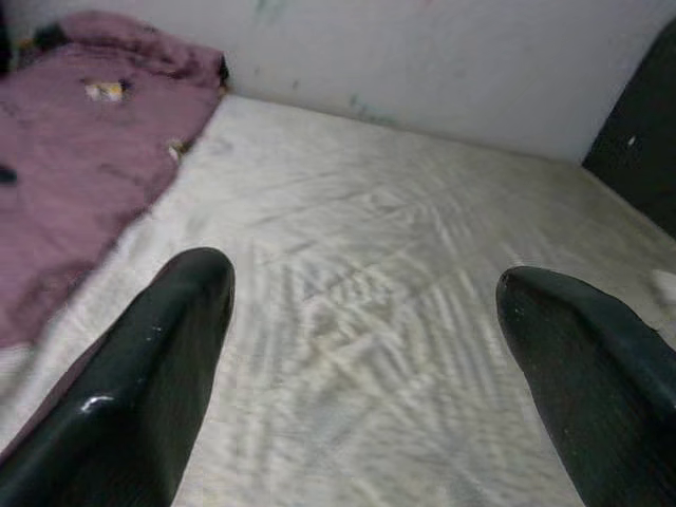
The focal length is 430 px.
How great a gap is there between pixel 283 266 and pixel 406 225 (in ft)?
1.003

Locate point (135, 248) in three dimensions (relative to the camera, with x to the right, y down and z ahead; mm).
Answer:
(-308, -6, 645)

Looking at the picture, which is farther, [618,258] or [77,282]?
[618,258]

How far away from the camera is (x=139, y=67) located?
3.794 feet

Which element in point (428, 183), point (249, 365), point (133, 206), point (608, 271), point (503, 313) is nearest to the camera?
point (503, 313)

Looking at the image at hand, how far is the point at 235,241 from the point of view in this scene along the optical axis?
0.712 m

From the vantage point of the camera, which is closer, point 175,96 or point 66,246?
point 66,246

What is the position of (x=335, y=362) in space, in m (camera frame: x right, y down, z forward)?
(-0.007, 0.141, 0.549)

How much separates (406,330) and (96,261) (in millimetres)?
443

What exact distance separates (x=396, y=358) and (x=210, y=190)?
483mm

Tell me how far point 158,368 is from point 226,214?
73.2 cm

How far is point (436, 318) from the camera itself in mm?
665

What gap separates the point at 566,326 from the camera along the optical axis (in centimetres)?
7.5

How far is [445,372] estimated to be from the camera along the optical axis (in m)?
0.577

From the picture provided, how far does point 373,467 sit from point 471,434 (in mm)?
134

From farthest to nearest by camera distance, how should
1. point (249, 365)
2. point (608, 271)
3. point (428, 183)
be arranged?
point (428, 183) > point (608, 271) > point (249, 365)

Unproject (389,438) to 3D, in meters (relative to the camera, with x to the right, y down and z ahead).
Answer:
(0.054, 0.208, 0.478)

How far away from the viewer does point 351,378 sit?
0.534 m

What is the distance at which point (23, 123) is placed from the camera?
825mm

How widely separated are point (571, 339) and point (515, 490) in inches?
18.89

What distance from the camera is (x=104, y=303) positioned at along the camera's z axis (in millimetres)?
548

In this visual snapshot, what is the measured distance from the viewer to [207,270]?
89 mm

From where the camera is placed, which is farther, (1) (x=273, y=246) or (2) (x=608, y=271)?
(2) (x=608, y=271)
